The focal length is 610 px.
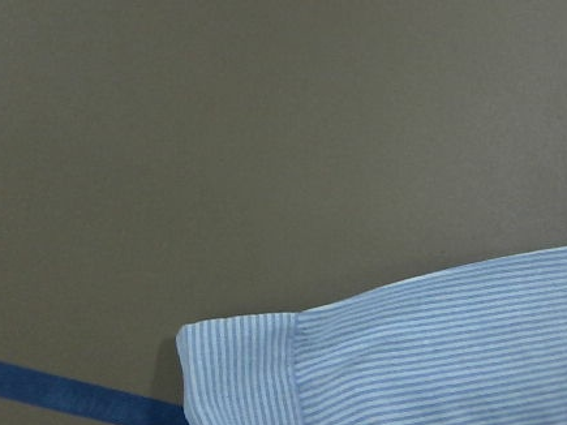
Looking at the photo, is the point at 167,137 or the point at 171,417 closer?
the point at 171,417

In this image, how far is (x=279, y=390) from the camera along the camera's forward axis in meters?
0.195

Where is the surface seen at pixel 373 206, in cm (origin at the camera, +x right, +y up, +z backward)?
(3.5, 0.2, -23.3)

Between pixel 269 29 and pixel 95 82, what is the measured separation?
0.242ft

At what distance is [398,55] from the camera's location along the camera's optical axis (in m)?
0.261

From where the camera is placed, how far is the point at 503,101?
10.44 inches

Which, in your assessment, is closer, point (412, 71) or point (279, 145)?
point (279, 145)

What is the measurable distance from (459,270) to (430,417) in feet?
0.178

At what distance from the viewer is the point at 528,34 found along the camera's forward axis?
0.927ft

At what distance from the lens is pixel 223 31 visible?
24.6cm

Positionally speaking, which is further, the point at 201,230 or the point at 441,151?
the point at 441,151

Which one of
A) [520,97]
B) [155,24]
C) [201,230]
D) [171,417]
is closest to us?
[171,417]

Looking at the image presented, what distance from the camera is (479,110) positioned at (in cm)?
26.0

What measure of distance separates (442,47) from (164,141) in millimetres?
132

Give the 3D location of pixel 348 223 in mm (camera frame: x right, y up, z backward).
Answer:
(25, -4, -228)

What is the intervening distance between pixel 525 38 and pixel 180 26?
160 millimetres

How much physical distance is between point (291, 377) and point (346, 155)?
0.292ft

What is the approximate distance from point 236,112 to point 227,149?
0.64 inches

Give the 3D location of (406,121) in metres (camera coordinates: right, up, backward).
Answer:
(0.051, 0.038, -0.250)

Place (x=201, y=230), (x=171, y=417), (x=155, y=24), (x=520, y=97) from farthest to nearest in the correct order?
(x=520, y=97)
(x=155, y=24)
(x=201, y=230)
(x=171, y=417)

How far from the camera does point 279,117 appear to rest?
238 millimetres

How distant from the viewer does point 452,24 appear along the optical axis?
0.900 ft

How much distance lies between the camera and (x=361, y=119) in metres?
0.246
